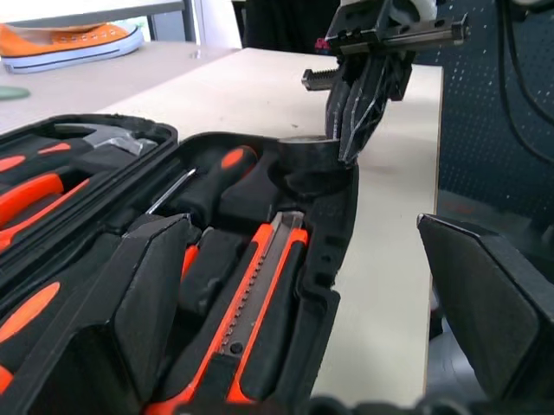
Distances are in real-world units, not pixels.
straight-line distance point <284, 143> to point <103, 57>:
567 mm
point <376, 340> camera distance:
160 mm
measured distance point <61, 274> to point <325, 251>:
131 mm
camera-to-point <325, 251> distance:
181 mm
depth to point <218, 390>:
125 mm
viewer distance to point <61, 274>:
163 mm
